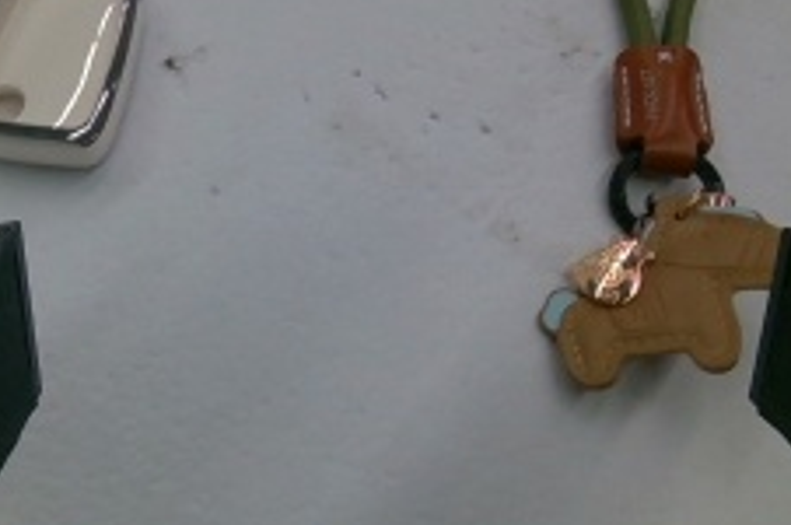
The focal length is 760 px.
need width of the brown tag at <666, 131>
2.2 centimetres
what depth is the brown tag at <666, 131> at
19.3 centimetres
